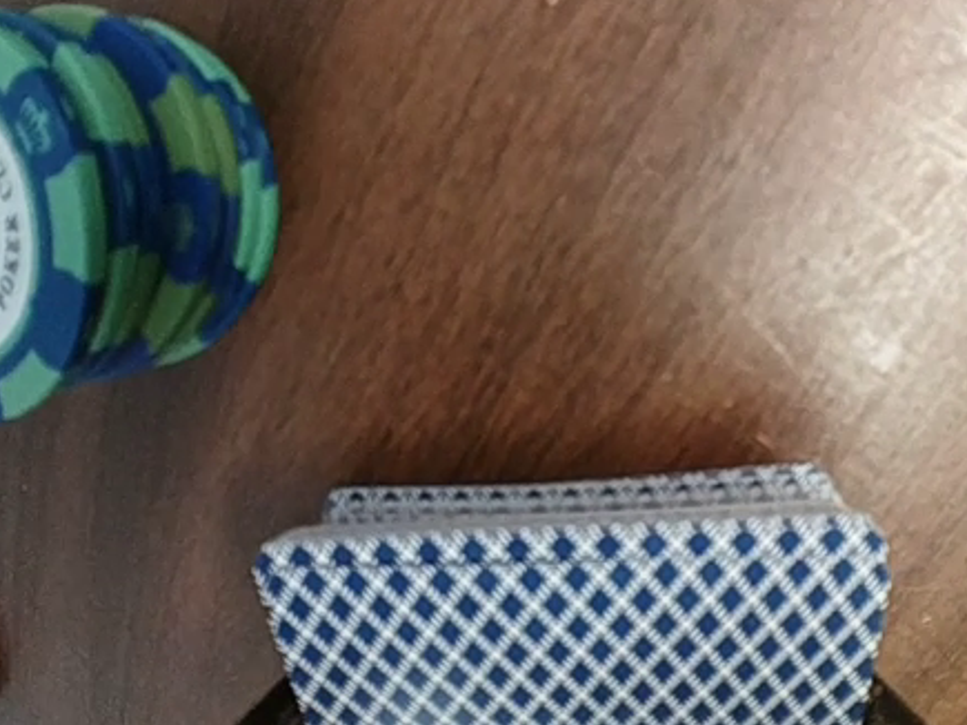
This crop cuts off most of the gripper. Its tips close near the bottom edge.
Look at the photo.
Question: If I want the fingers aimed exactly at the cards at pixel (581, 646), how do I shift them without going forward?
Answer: Left: 0.1 cm, then up: 3.0 cm

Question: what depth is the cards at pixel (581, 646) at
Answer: 6.7 cm

